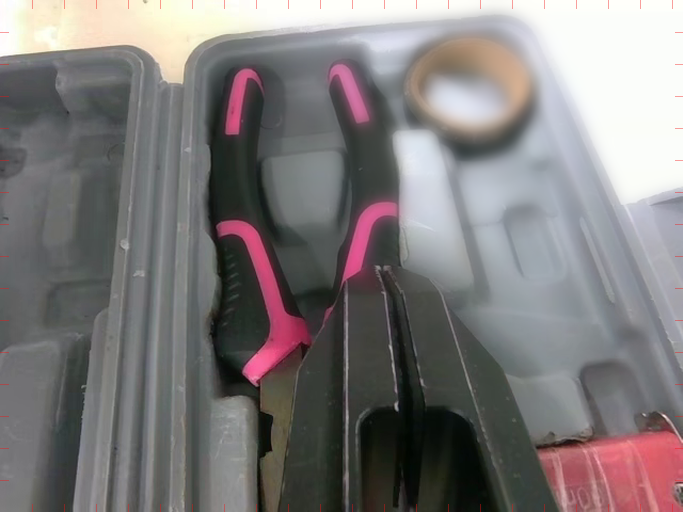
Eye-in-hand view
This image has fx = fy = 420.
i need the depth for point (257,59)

0.133 m

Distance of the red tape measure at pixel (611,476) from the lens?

0.082 m

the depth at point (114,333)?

0.092 m

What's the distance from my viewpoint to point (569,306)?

0.106 m

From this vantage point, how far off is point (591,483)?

0.082 m

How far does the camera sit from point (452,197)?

0.113 m

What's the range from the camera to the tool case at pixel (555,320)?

0.105 m

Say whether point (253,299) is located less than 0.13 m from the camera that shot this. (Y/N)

Y

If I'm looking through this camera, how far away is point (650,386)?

0.094 m

